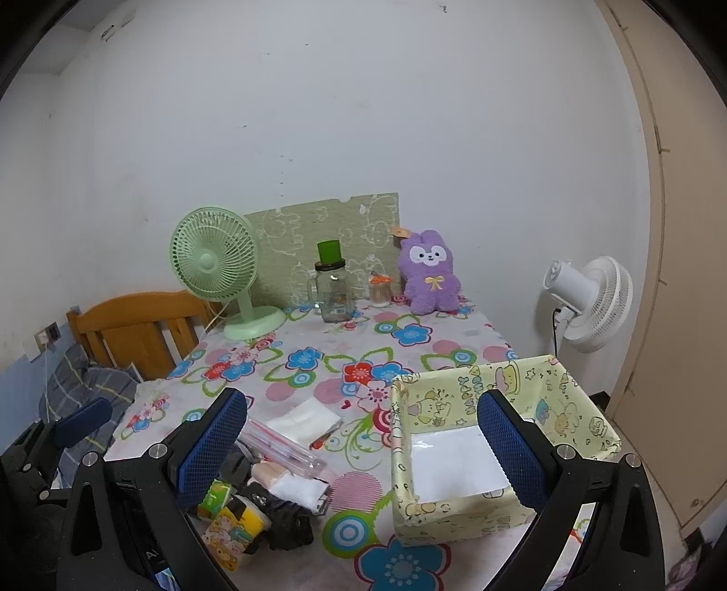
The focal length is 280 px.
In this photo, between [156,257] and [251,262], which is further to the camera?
[156,257]

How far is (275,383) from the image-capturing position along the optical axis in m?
0.460

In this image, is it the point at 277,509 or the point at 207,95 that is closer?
the point at 277,509

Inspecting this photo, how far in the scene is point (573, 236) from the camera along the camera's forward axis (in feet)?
2.282

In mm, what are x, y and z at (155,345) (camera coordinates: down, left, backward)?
(125, 757, -821)

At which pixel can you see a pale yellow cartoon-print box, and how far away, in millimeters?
(457, 463), 262 millimeters

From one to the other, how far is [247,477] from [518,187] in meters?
0.891

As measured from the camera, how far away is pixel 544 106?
1.759 ft

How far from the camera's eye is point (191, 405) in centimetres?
41.0

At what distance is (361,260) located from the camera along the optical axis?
0.749 metres

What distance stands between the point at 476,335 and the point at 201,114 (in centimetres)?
93.3

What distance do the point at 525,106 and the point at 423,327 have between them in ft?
2.381

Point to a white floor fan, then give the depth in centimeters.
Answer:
[586, 303], 57.8 centimeters

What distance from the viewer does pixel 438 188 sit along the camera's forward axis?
0.669 m

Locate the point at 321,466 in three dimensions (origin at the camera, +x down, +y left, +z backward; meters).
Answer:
(0.179, 0.046, -0.287)

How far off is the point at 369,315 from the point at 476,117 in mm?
623

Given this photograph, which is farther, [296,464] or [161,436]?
[161,436]

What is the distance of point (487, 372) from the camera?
27.5 centimetres

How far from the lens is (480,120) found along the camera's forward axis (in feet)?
1.914
